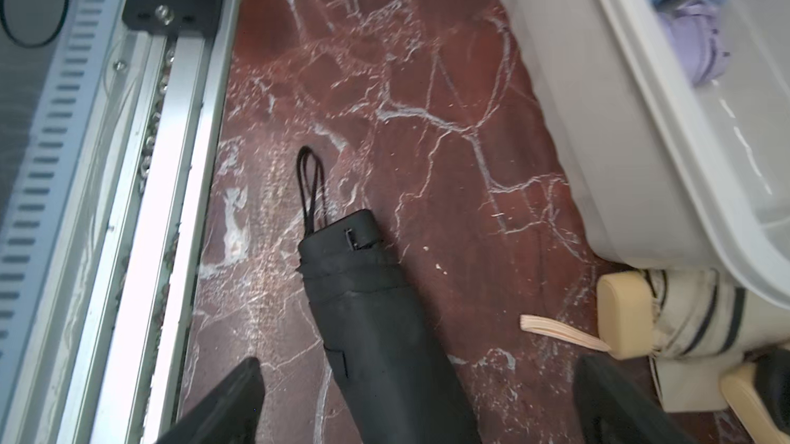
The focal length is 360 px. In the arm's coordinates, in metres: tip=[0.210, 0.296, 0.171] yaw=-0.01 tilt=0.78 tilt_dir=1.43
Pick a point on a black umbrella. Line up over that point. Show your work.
Black umbrella: at (393, 370)
Where the gripper would land: (396, 329)
Offset right in the picture ≈ -0.001 m
Offset up in the picture ≈ -0.020 m
Picture right, in the arm's axes = (cos(yaw), sin(yaw)) = (cos(-0.01), sin(-0.01)) = (1.000, -0.010)
Picture up, in the arm's axes = (-sin(yaw), cos(yaw)) = (0.010, 1.000)
Move = offset right × picture right + offset up × picture up = -0.001 × (1.000, -0.010) + (-0.020) × (0.010, 1.000) = (-0.001, -0.020) m
New position = tip + move = (0.210, 0.296) + (-0.001, -0.020) = (0.209, 0.276) m
Distance to move = √((-0.001)² + (-0.020)²) = 0.02002 m
Lined up already (within 0.02 m)? 0.02002 ≥ 0.02, so no
